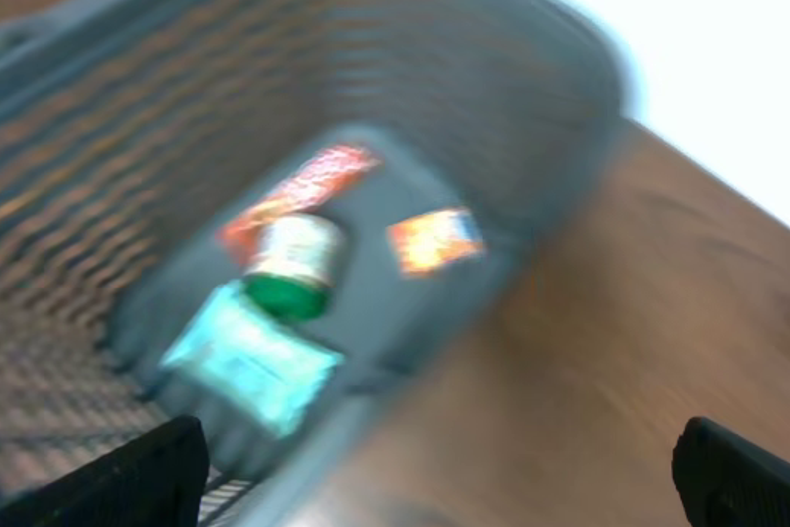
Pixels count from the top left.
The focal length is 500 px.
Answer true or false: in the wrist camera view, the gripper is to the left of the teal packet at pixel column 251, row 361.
False
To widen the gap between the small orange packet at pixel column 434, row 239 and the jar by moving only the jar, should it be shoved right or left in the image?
Left
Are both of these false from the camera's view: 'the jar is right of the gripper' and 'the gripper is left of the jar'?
Yes
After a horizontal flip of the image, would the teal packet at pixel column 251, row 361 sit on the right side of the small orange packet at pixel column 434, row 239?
Yes
